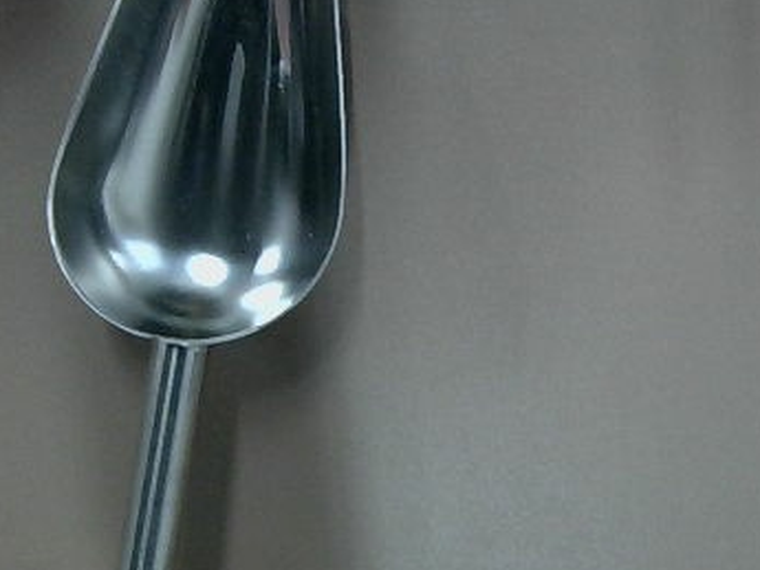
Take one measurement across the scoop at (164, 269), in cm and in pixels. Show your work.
True size ≈ 8.1 cm
Opposite edges: (50, 226), (281, 314)
Size in pixels = √((281 − 50)² + (314 − 226)²) = 247 px
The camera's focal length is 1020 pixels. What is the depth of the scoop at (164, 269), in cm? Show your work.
Depth = focal length × true size ÷ size in pixels = 1020 × 8.1 ÷ 247 = 33.4 cm
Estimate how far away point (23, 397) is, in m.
0.383
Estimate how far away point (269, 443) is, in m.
0.386
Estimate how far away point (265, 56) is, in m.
0.355
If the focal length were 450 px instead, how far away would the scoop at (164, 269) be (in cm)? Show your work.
Depth = focal length × true size ÷ size in pixels = 450 × 8.1 ÷ 247 = 14.8 cm
